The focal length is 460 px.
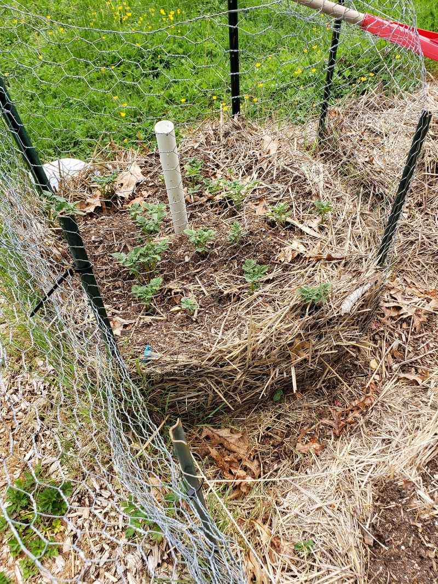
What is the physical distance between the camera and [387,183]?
2.69 m

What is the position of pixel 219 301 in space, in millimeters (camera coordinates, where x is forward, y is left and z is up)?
(2260, -4, -49)

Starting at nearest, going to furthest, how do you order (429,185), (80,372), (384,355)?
1. (80,372)
2. (384,355)
3. (429,185)

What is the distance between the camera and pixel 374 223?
2549 mm

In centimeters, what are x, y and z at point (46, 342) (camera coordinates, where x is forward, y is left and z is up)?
(201, 76, -22)

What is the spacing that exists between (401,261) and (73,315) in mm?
1870

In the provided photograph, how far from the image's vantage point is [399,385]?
2.25m

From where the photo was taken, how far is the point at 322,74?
363cm

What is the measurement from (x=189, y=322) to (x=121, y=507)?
83 centimetres

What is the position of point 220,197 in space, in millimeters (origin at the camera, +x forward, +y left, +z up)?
(2686, -8, 557)

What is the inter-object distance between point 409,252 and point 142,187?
5.47 feet

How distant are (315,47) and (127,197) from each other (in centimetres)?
216

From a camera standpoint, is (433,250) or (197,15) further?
(197,15)

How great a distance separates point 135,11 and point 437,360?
393cm

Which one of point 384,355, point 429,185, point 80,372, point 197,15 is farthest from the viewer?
point 197,15

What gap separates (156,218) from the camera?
94.4 inches

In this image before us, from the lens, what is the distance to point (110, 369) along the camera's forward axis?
69.9 inches

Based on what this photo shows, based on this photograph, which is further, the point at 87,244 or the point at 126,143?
the point at 126,143

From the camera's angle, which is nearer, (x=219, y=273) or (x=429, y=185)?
(x=219, y=273)

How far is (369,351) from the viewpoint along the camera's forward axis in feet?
7.68

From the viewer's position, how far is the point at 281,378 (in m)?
2.07

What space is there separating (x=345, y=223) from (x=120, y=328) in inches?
52.9

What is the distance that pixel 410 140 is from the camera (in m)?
3.08
